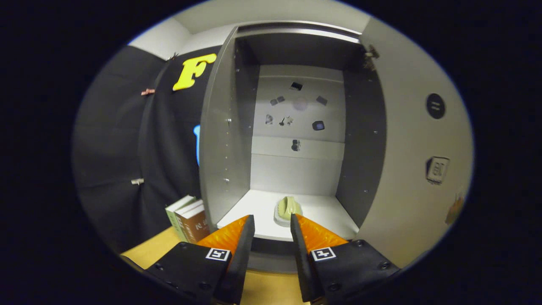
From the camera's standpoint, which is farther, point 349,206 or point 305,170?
point 305,170

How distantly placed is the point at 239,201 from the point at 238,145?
0.654ft

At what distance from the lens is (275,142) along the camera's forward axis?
48.0 cm

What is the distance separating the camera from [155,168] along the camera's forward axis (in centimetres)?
63.3

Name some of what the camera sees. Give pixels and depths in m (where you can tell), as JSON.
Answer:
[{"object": "wooden counter", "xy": [148, 250]}, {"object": "white cabinet floor", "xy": [326, 213], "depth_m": 0.356}]

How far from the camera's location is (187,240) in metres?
0.396

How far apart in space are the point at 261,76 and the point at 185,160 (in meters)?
0.609

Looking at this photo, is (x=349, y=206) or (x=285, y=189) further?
(x=285, y=189)

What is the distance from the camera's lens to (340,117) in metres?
0.436

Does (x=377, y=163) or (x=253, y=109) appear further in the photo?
(x=253, y=109)

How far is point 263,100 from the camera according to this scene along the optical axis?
1.527 feet

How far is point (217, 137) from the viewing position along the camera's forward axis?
278mm

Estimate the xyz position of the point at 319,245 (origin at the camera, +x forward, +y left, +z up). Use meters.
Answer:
(0.086, -0.036, -0.080)

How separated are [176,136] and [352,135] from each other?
830 mm

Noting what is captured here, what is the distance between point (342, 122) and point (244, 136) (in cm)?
34.2

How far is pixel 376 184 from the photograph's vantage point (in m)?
0.236

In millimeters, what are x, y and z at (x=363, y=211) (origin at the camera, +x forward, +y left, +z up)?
(263, -214, -149)

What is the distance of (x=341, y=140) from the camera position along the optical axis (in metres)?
0.445
